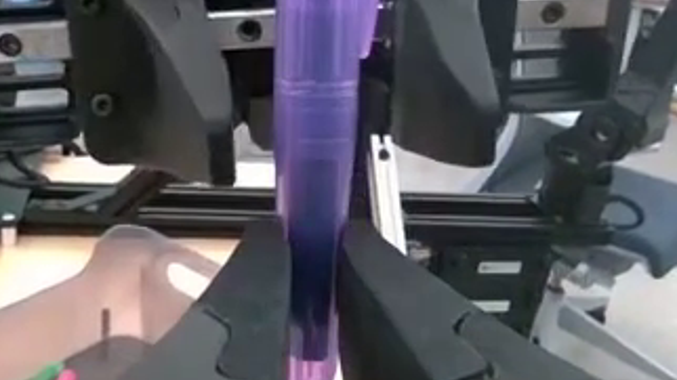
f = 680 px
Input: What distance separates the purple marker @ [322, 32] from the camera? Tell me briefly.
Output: Roughly 9.4 cm from the viewpoint.
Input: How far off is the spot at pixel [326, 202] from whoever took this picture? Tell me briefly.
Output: 10.1 cm.
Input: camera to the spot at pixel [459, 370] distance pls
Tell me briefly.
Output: Roughly 6.5 cm.
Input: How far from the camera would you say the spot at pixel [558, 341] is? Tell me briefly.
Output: Around 197.1 cm.
